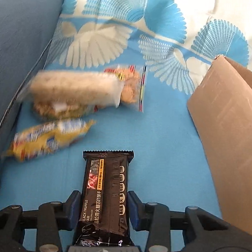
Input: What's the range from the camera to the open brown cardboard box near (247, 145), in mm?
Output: 186 millimetres
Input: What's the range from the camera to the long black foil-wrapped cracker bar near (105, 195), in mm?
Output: 144 millimetres
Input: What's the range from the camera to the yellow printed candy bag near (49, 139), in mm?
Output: 205 millimetres
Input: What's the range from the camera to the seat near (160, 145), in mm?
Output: 263 millimetres
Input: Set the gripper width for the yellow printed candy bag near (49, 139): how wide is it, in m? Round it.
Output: 0.04 metres
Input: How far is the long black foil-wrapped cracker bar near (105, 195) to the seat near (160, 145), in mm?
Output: 149 millimetres
